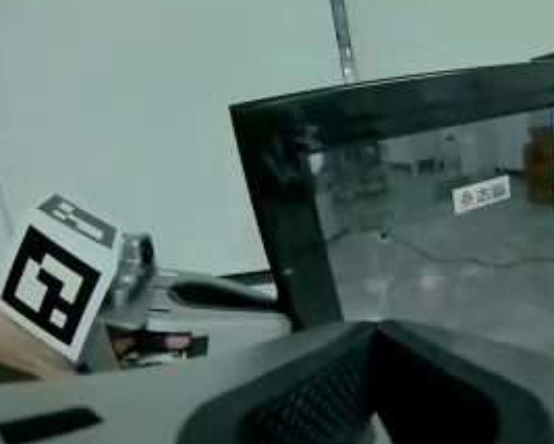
Which one is deeper in the image, the point at column 106, row 301 or the point at column 459, row 11? Reply in plain English.
The farther one is the point at column 459, row 11.
In this picture, how far from the camera is the point at column 393, row 5? I need it in metres. Reply in plain English.
Somewhere near 0.773 m.
How far away does the point at column 411, row 46 sit from the point where this was shot? I need it in metres. Reply in plain English.
Estimated at 0.807 m.
Estimate the distance from the camera to the point at column 220, row 127. I need it in metres. Reply in plain English.
Roughly 1.024 m.
